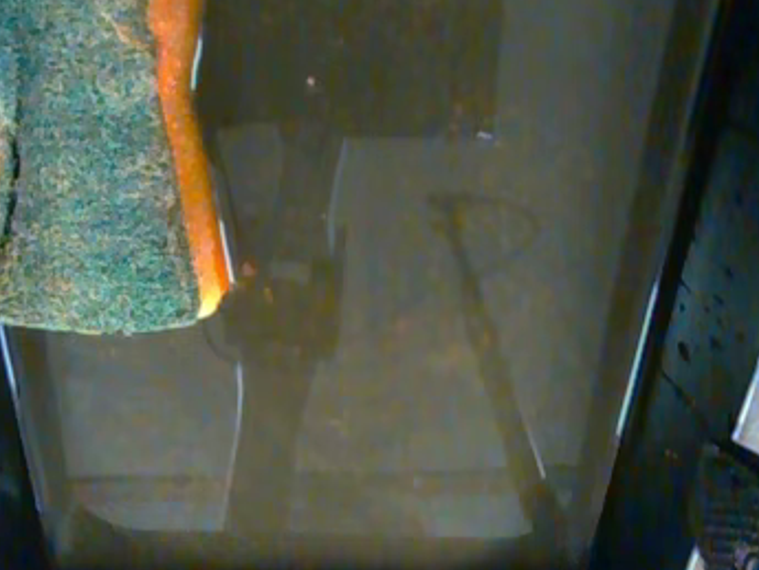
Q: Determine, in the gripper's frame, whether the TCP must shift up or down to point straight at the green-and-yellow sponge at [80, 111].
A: Up.
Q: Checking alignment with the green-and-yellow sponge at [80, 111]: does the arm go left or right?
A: Left.
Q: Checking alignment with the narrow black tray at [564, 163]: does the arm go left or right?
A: Right.
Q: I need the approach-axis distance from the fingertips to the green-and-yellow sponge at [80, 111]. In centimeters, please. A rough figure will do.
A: 6 centimeters.
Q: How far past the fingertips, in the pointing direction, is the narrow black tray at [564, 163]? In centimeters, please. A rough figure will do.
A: 9 centimeters.
